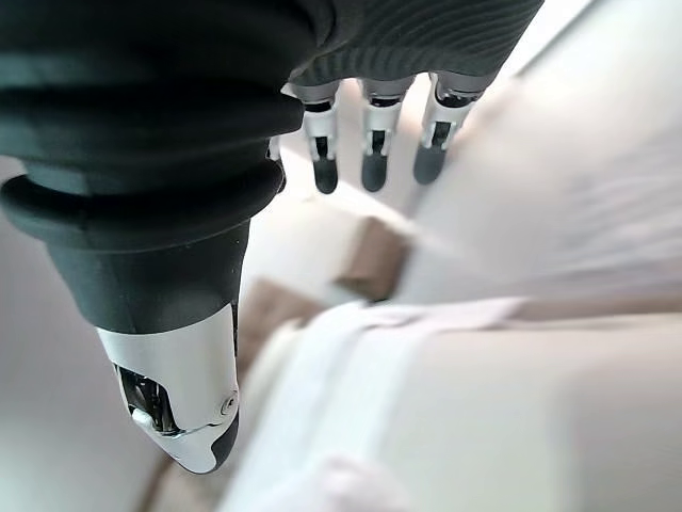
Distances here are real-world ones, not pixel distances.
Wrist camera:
I want to know how far point column 221, row 301 is from point column 92, row 283. Roughly is fine. Write numbers in words.

three centimetres

How far from the camera would you say point column 239, row 210 is? Roughly is fine. Write numbers in words.

seven centimetres

Compute the depth difference, point column 221, row 301 minus point column 195, row 222. Roughly is fine. Write numbers in words.

three centimetres

Which is nearer to the camera, would you say: point column 214, row 344 or point column 92, row 283?

point column 92, row 283

Give me the depth of point column 160, row 112. Roughly is fine. Write numbers in words.

five centimetres

Find the distance between point column 581, row 413 and the camera. Roughly is fine. Write numbers in words.

thirty-two centimetres

distance point column 160, row 112 and point column 195, row 222
Roughly is fine. Write numbers in words.

two centimetres

